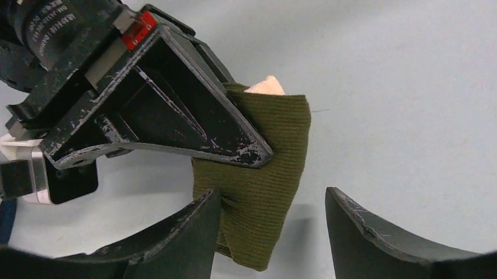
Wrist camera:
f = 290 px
Find: distance between gripper tips and the underwear at (271, 164).
Answer: 1.7 cm.
